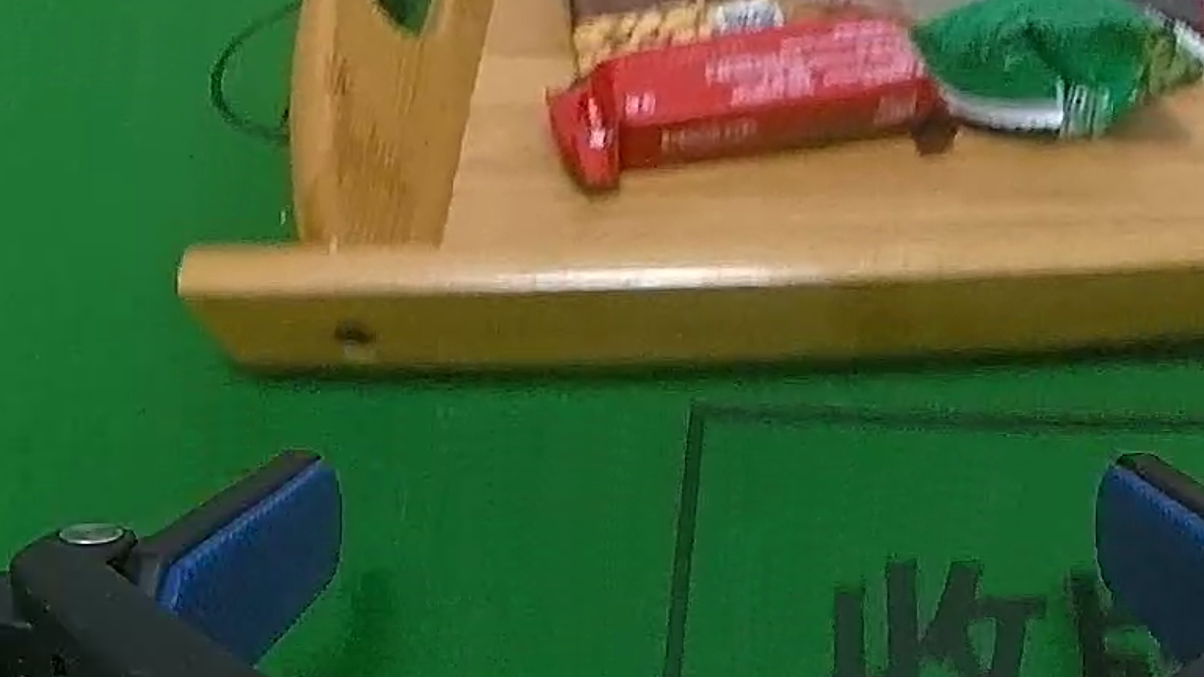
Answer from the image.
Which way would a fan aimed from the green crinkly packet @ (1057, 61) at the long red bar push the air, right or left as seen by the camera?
Left
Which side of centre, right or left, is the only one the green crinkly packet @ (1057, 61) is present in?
Right
